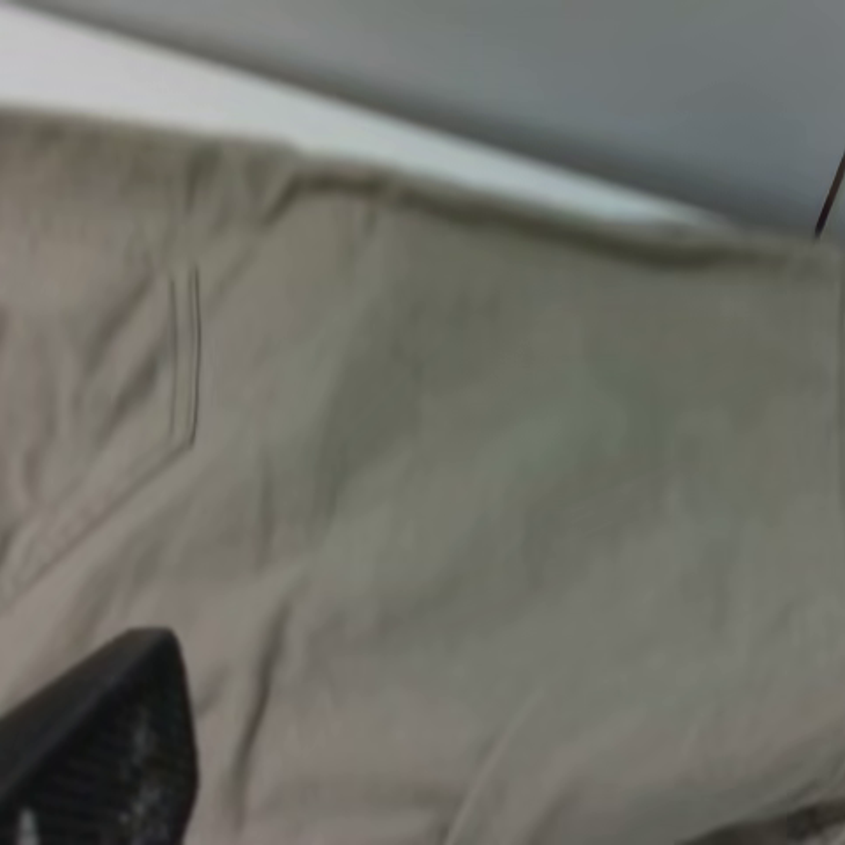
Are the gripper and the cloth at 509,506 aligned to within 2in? No
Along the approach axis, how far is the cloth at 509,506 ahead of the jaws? That'd be 0.218m.
